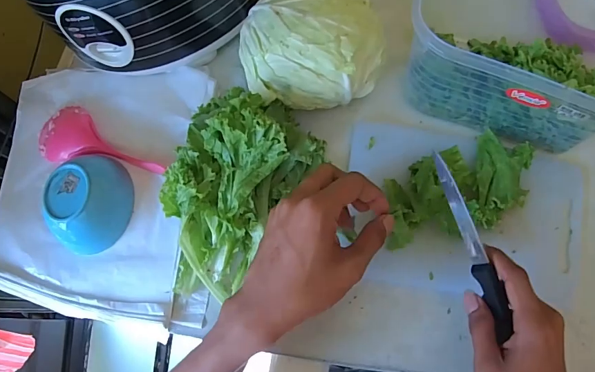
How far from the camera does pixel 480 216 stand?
1.141ft

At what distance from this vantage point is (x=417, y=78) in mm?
392

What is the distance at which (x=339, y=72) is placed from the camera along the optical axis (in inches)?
13.93

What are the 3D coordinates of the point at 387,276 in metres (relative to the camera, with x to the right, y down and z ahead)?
(0.079, 0.079, 0.363)

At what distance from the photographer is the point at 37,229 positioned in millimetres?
405

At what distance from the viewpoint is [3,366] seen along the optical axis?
82.2 centimetres

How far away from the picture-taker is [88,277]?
0.38 meters

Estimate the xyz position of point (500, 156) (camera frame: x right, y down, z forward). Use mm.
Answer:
(186, -33, 362)

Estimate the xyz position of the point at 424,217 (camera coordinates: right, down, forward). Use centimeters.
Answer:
(10.7, 2.5, 34.9)

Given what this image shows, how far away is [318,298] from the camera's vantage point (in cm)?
27.8

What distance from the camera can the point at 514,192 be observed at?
1.141 feet

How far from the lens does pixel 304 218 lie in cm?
28.5

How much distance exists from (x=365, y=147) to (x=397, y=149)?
1.18 inches
